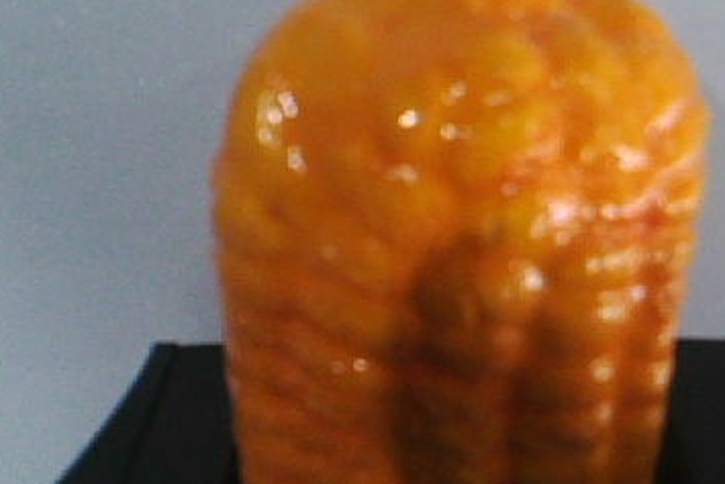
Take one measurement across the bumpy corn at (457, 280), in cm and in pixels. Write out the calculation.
Physical span ≈ 4.0 cm
Edge pixels: (223, 280), (683, 280)
Apparent span = 683 - 223 = 460 px
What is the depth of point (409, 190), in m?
0.078
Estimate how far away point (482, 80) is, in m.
0.078
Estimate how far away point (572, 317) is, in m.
0.082
